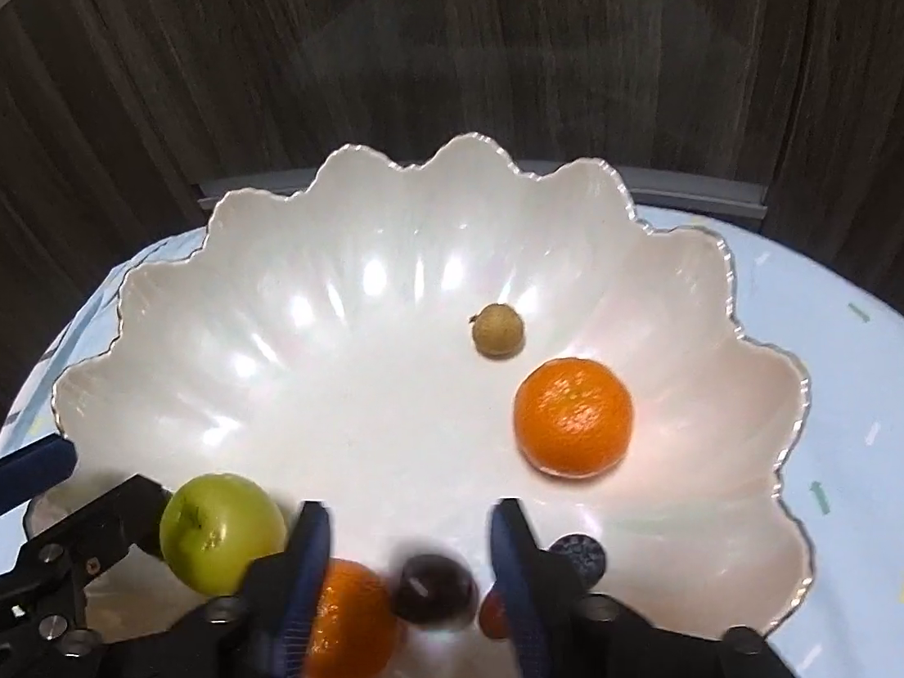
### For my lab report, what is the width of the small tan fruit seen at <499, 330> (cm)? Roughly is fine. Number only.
2

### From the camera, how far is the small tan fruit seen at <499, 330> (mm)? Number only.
214

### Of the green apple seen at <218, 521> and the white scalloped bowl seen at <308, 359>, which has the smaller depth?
green apple

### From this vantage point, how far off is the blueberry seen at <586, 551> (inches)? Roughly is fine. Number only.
6

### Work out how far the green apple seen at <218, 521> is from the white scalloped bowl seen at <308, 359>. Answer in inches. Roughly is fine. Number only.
4

